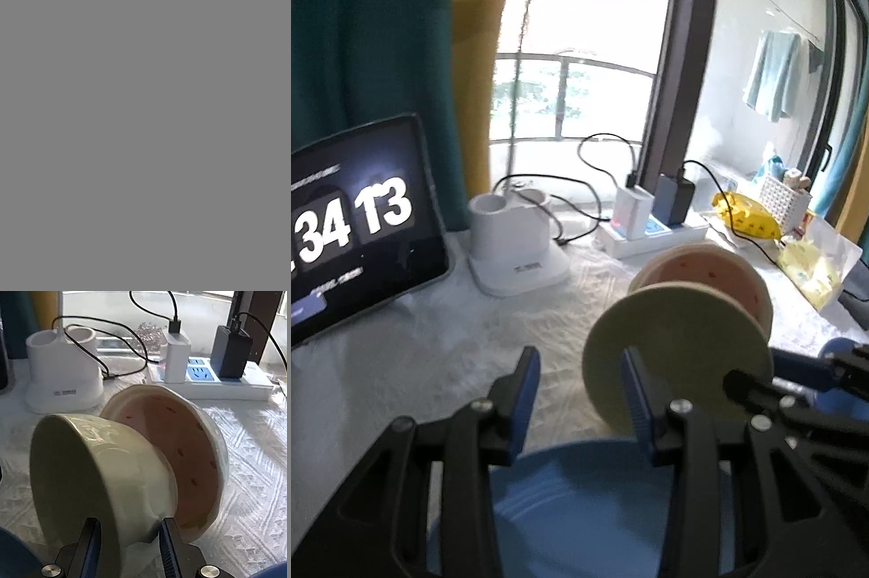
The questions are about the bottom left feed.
Is it the case that the point at column 3, row 437 is closer to the camera than the green bowl at column 93, row 490? Answer: No.
Is the point at column 47, row 374 in excess of 20 centimeters from the lens? Answer: Yes.
How far does the camera sit from the point at column 47, row 468? Answer: 17.5 centimeters.
What distance separates the point at column 70, row 537 from the camera? Answer: 17.3 centimeters.
Does the point at column 1, row 369 fall at a range of less than 10 centimeters from the camera? Answer: No.
In this picture, how far from the camera is the point at column 99, row 307? Answer: 157.9 centimeters.
Please tell me the depth of the point at column 118, row 465 as seen from the camera. Answer: 11.0 centimeters.
